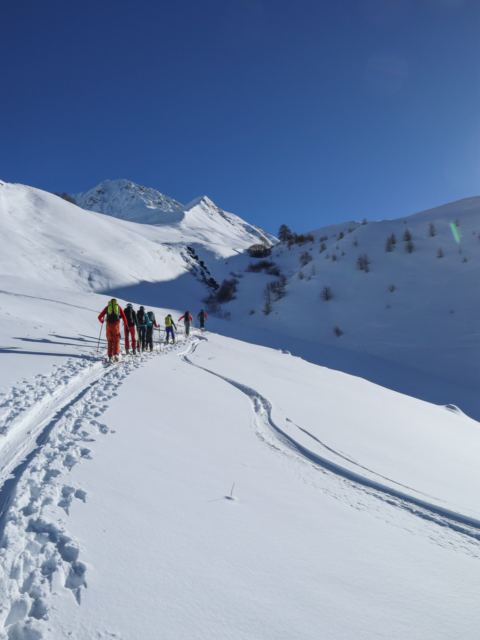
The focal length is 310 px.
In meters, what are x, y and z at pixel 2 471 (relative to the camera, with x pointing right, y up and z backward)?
(-2.11, -1.35, -2.80)

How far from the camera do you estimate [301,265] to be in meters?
44.3

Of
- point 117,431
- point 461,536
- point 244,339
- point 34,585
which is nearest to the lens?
point 34,585

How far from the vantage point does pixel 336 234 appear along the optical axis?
164 feet

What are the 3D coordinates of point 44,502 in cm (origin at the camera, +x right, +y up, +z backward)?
(-142, -133, -229)

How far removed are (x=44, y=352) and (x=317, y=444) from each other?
7.09 m

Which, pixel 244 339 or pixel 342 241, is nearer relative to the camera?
pixel 244 339

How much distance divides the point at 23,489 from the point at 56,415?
194 centimetres

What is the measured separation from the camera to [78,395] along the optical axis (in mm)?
5184

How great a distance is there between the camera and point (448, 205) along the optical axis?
35781 millimetres

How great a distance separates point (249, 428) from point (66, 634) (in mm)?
3241

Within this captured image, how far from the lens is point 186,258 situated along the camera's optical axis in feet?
148

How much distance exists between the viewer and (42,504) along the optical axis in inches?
89.3

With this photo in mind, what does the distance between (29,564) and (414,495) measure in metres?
3.14

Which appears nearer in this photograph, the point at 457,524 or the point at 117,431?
the point at 457,524

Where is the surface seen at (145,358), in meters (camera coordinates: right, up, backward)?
(-2.87, -1.16, -9.55)

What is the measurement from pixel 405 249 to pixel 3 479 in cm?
3268

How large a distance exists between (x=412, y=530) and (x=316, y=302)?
1028 inches

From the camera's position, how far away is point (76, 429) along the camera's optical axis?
12.2 feet

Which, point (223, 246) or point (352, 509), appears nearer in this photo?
point (352, 509)

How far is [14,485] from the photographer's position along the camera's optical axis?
2580mm

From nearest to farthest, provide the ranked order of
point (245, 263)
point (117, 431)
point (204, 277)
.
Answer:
point (117, 431)
point (204, 277)
point (245, 263)

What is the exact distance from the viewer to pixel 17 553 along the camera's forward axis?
1.85 m
